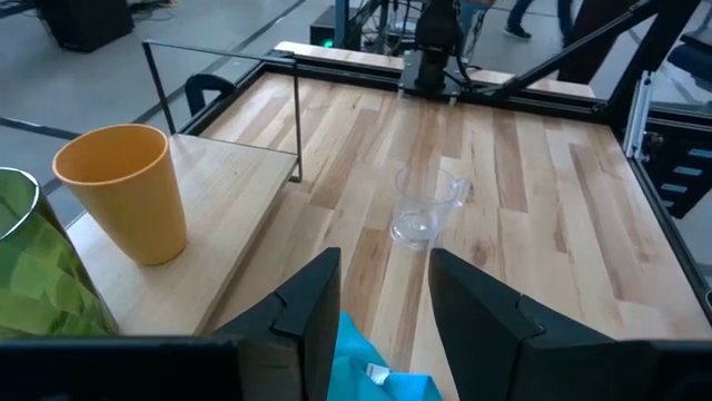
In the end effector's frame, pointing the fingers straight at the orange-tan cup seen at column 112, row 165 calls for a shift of 24.0 centimetres to the left and 2.5 centimetres down.
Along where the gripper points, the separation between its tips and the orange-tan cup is 22.8 centimetres.
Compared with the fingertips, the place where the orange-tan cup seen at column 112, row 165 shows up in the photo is higher.
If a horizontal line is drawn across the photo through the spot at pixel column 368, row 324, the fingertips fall above it.
